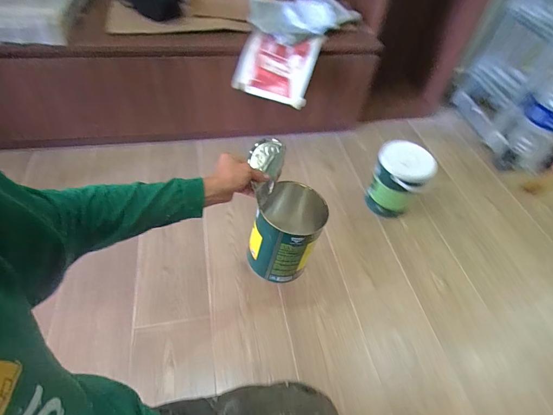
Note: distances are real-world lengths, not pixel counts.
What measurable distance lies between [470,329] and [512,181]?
0.770m

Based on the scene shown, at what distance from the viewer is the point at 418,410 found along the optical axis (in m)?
0.761

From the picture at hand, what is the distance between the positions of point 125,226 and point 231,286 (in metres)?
0.517

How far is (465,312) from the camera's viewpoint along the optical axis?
98.1 centimetres

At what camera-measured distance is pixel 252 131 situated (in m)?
1.502

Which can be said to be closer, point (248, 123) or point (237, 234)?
point (237, 234)

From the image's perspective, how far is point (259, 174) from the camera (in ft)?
2.033

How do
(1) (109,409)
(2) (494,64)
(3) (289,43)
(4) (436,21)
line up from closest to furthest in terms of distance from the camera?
(1) (109,409), (3) (289,43), (4) (436,21), (2) (494,64)

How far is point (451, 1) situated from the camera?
1311 millimetres

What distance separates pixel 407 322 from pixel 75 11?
1460mm

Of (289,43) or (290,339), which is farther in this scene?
(289,43)

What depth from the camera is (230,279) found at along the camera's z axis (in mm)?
957

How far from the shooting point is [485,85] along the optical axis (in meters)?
1.557

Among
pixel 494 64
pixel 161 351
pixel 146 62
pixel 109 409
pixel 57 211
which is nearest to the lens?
pixel 57 211

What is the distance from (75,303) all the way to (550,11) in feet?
6.856

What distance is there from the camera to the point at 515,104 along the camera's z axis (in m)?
1.307

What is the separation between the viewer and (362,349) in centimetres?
84.1

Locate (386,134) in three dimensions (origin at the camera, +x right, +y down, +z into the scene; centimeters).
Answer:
(53.9, -35.5, 157.5)

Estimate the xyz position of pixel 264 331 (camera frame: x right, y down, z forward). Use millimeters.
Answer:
(-35, 346, 897)

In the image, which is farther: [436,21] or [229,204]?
[436,21]

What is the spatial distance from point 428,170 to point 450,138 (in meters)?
0.646

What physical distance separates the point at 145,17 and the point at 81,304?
0.903 metres

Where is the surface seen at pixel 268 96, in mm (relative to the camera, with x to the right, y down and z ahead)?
(-26, -367, 1064)
